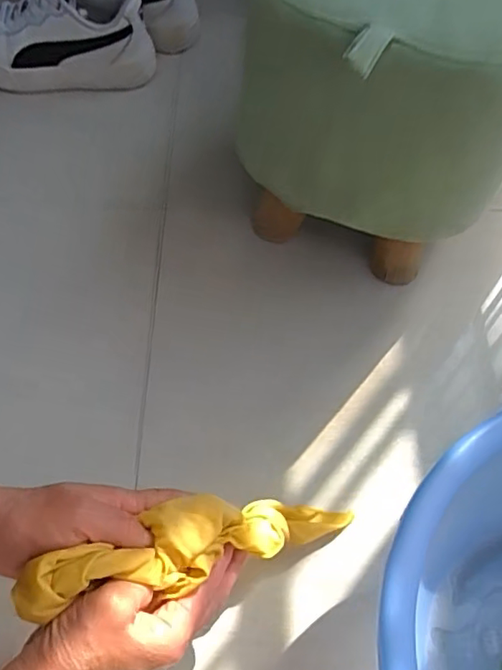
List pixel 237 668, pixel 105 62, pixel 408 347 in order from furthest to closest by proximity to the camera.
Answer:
pixel 105 62
pixel 408 347
pixel 237 668

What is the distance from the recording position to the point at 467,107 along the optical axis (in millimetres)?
420

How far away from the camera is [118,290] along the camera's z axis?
61.8cm

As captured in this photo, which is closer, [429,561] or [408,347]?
[429,561]

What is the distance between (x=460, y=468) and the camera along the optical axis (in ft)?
1.224

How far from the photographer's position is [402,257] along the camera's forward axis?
59.0cm

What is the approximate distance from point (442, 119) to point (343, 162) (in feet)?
0.272

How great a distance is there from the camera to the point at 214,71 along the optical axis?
79.4 cm

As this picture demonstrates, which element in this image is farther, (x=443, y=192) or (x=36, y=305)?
(x=36, y=305)

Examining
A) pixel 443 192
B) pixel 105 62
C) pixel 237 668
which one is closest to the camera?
pixel 237 668

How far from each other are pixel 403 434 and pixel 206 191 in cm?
36.6

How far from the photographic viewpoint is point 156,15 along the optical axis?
0.805 m

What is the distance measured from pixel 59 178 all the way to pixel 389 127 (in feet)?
1.426

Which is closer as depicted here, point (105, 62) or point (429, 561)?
point (429, 561)

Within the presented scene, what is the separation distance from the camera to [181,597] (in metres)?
0.318

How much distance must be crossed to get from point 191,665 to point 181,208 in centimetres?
49.2

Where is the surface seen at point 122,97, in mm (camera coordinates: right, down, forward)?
(-181, -312, 795)

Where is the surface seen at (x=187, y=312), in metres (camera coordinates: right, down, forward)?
(-0.073, -0.019, 0.608)

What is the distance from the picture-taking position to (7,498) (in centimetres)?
30.7

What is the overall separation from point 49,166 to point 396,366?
1.615 feet

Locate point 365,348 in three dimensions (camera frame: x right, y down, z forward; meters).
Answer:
(0.107, 0.019, 0.565)

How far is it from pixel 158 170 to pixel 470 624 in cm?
59.1

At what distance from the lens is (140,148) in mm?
745
